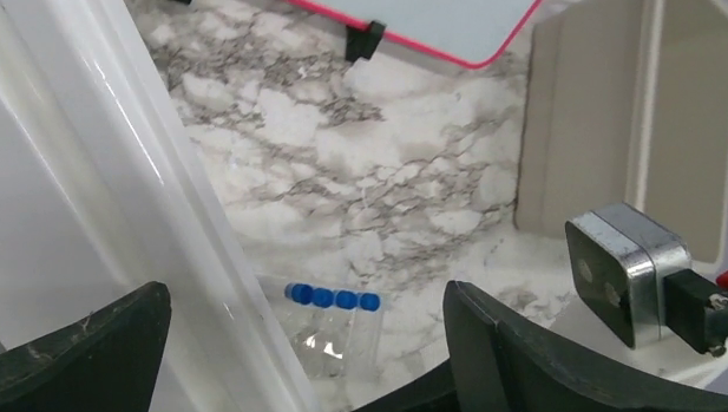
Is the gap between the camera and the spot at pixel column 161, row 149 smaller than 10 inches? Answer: Yes.
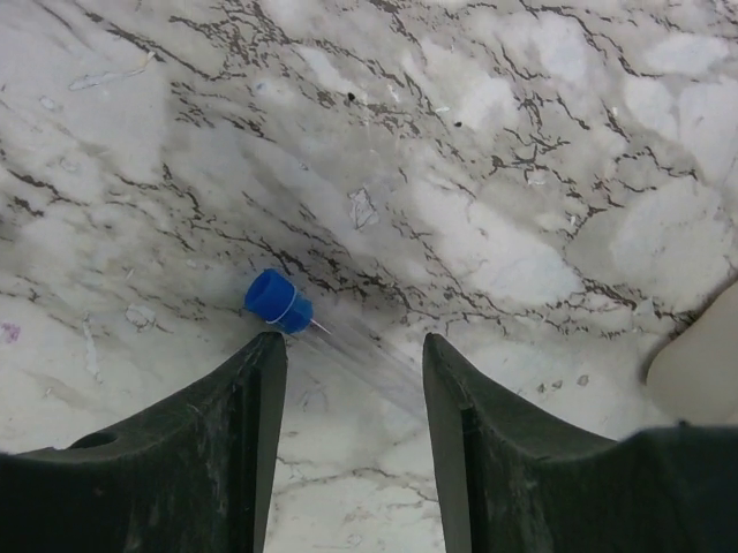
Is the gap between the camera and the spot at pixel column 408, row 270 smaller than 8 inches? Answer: Yes.
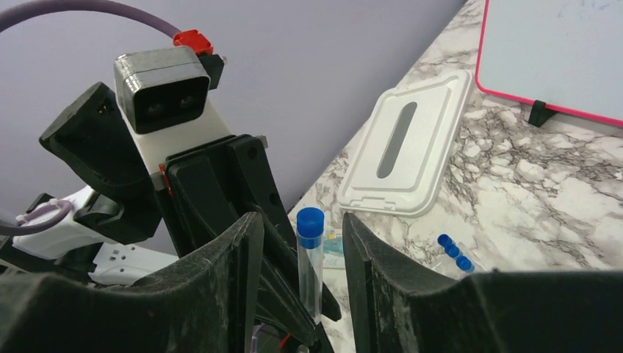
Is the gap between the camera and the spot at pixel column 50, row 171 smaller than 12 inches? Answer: No.
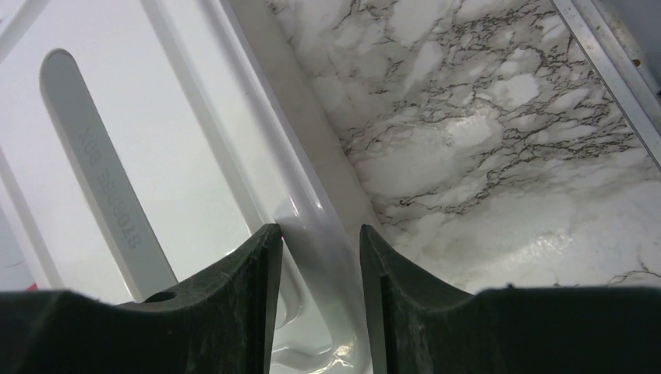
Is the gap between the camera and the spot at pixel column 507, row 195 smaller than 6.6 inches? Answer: No.
